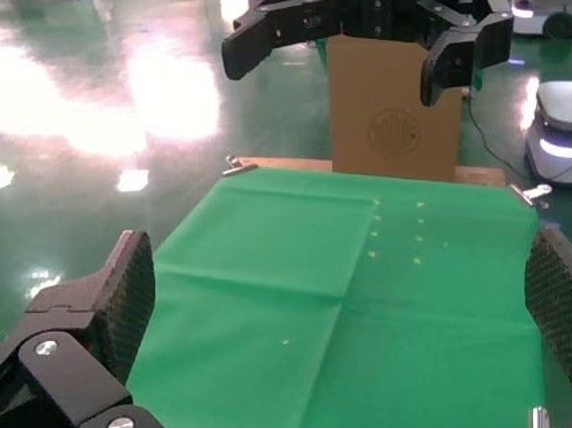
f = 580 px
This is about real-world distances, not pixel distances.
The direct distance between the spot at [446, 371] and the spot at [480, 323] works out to 11 cm.
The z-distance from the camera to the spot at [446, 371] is 71 cm.
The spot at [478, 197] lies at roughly 105 cm from the camera.
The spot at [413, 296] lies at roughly 83 cm from the camera.
